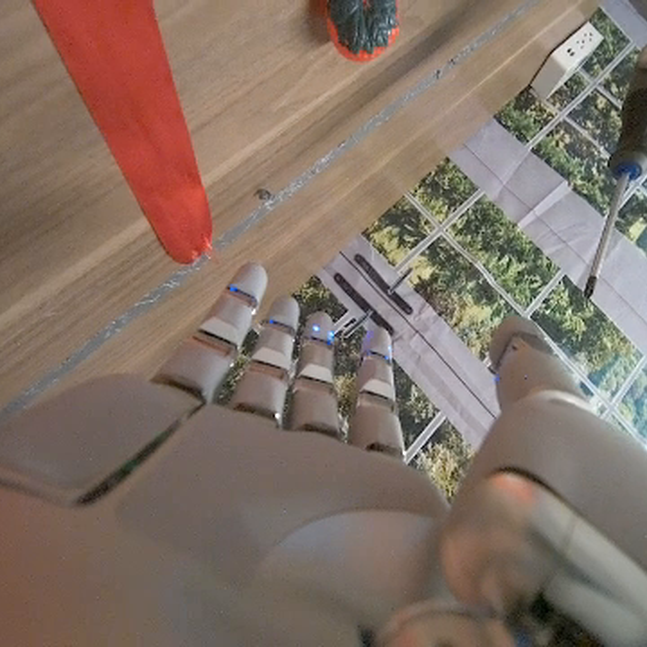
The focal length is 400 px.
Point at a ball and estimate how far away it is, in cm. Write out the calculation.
Position in the image: (360, 22)
Endpoints: (327, 30), (398, 30)
Size in pixels = 398 - 327 = 71 px
Real size: about 3.9 cm
Depth = focal length * real size / size in pixels = 400 * 3.9 / 71 = 22.0 cm
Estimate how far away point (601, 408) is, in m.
0.659
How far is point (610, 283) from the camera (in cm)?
72.3
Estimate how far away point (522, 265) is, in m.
0.700
